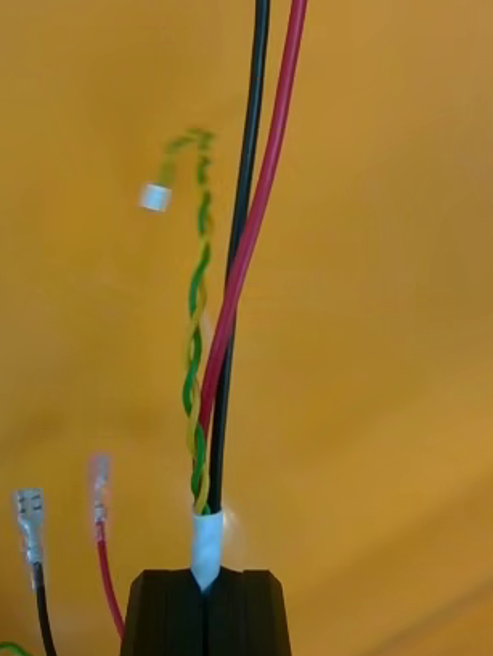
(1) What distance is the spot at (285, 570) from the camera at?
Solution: 21.1 cm.
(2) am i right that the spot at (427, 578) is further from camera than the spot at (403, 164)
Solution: Yes.
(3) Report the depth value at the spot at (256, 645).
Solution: 9.3 cm.
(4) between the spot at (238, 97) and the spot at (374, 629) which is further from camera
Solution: The spot at (374, 629).
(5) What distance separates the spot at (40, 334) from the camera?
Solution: 16.2 cm.
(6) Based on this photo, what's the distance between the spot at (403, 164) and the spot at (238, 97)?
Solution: 4.4 cm.
